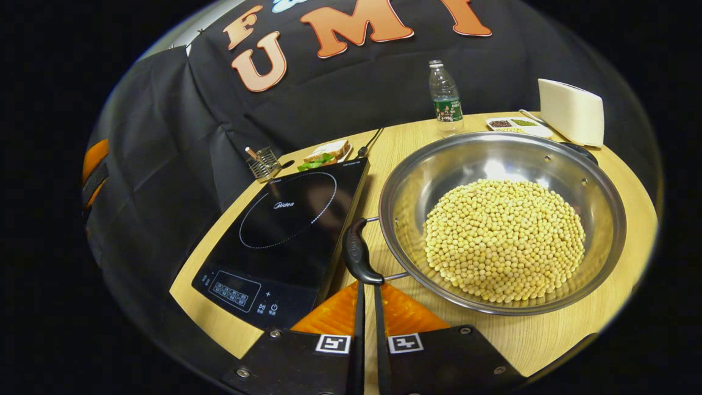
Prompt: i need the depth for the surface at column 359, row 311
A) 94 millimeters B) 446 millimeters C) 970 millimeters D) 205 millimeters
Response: A

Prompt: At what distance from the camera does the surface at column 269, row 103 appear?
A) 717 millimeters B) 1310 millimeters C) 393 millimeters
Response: A

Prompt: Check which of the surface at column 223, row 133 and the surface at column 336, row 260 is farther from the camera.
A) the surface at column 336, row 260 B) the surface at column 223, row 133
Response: B

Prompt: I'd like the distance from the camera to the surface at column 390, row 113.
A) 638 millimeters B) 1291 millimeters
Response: A

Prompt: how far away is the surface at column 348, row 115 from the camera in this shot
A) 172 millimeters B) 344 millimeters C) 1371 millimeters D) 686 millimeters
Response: D

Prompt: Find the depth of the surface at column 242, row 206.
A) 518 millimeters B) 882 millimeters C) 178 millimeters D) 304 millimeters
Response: A

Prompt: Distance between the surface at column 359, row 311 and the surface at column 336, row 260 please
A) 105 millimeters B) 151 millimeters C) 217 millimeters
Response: A

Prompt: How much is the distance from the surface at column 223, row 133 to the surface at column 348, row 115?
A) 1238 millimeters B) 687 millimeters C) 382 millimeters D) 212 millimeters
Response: B

